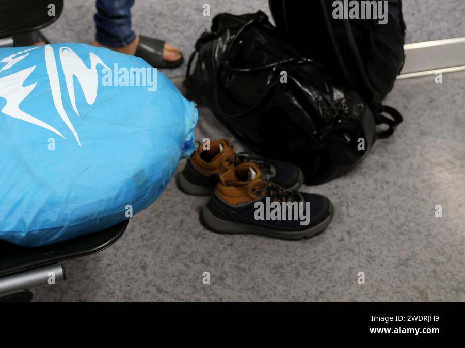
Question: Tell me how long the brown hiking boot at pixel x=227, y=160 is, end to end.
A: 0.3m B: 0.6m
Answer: A

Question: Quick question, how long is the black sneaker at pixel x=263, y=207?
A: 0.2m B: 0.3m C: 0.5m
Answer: B

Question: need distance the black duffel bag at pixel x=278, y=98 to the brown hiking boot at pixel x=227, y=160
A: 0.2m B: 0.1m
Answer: A

